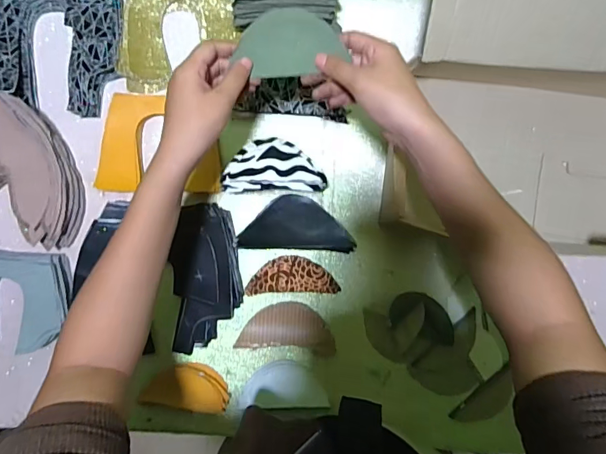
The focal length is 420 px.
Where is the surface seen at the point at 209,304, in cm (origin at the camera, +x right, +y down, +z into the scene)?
(-12.0, 9.9, 54.2)

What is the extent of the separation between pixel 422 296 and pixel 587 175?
26.3cm

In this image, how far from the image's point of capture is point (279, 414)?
1.675ft

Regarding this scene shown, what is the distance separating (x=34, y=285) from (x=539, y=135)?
680mm

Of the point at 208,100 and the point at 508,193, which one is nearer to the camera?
the point at 208,100

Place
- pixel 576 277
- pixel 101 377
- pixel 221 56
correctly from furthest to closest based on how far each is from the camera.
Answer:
pixel 576 277 > pixel 221 56 > pixel 101 377

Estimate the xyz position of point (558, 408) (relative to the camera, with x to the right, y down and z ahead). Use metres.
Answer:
(0.160, 0.114, 0.267)

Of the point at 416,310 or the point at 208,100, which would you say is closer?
the point at 208,100

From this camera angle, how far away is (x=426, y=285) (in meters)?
0.564

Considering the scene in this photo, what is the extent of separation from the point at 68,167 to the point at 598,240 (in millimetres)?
695

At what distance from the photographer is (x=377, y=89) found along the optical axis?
353 mm

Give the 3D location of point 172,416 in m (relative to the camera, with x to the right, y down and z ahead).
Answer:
(-0.175, 0.255, 0.566)

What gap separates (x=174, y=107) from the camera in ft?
1.196

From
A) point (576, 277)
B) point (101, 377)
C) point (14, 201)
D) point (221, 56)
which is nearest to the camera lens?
point (101, 377)

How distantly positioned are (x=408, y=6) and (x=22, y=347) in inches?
25.76

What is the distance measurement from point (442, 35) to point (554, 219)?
0.954 ft

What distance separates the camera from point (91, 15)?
533 mm

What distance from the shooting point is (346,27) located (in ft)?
1.867

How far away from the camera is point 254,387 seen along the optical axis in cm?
53.5

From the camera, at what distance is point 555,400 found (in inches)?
10.67

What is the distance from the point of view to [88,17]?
0.532 meters

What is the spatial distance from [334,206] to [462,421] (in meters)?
0.329
